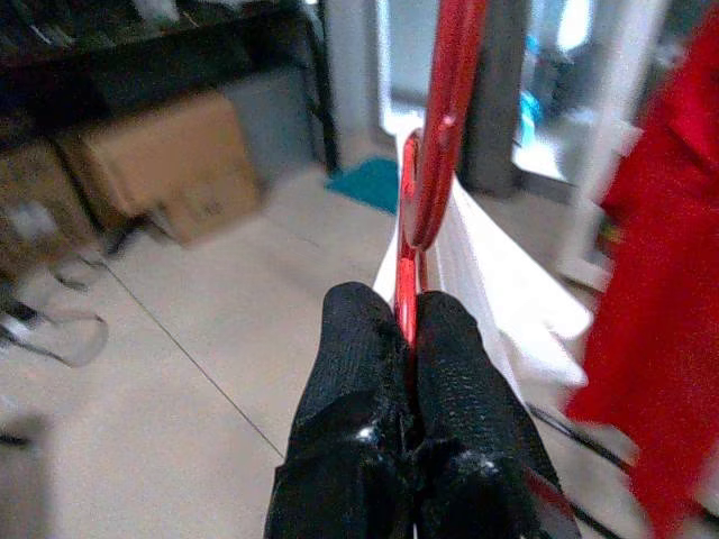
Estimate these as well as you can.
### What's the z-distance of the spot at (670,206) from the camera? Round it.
19 inches

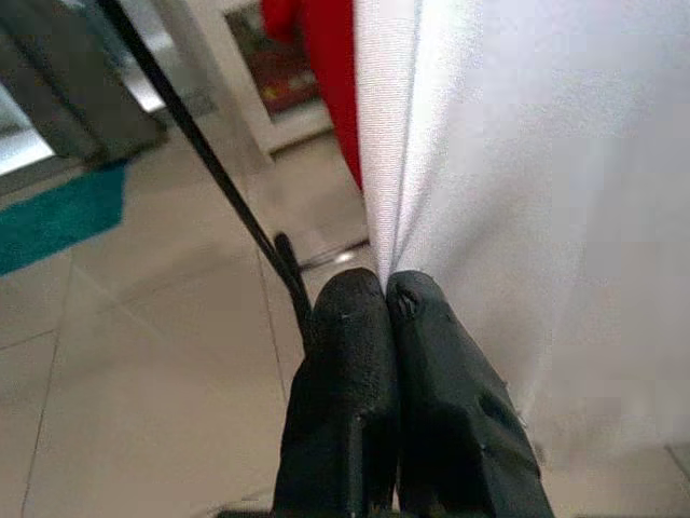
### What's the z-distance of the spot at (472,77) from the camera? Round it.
4 inches

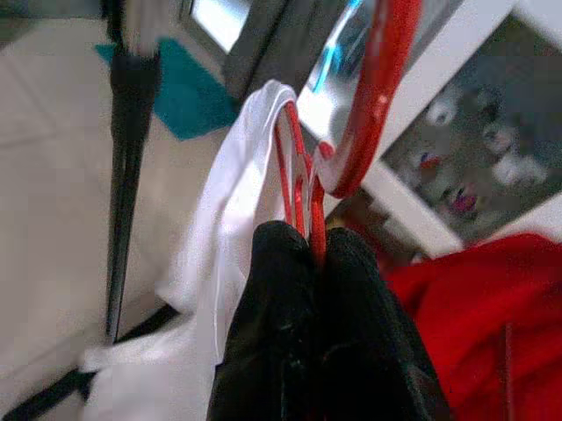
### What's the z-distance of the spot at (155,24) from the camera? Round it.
8 inches

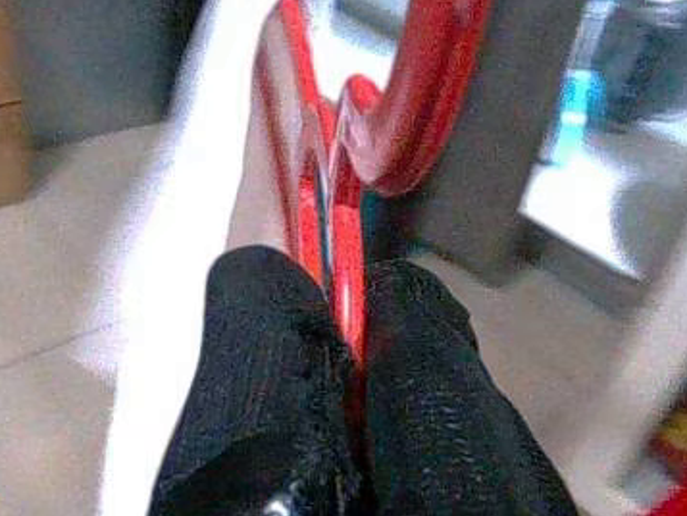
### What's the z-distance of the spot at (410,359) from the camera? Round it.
3 inches

